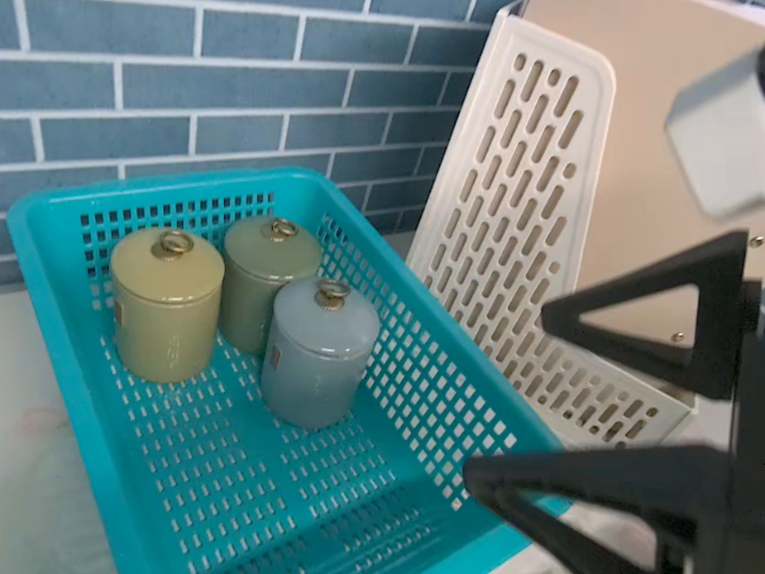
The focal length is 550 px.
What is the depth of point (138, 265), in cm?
39.1
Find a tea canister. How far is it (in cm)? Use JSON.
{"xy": [164, 263], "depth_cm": 39.5}
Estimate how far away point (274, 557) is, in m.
0.369
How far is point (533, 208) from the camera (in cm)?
41.6
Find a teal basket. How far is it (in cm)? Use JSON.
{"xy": [285, 539], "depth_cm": 37.8}
